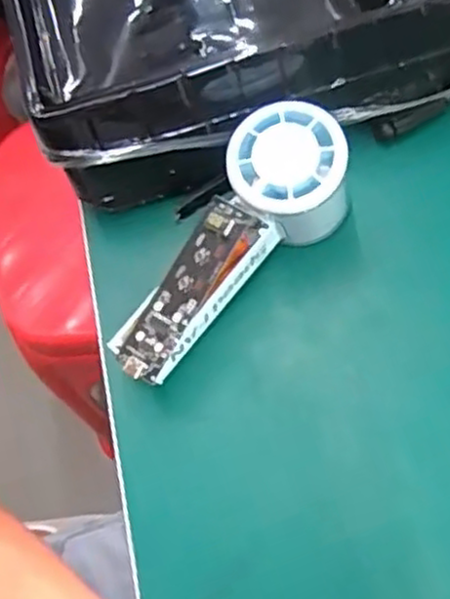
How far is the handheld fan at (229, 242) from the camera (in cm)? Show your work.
Opposite edges: (319, 106), (156, 385)
Real span ≈ 16.0 cm
Span in pixels = √((319 − 156)² + (385 − 106)²) = 323 px
Focal length ≈ 720 px
Distance = focal length × real span / span in pixels = 720 × 16.0 / 323 = 35.7 cm
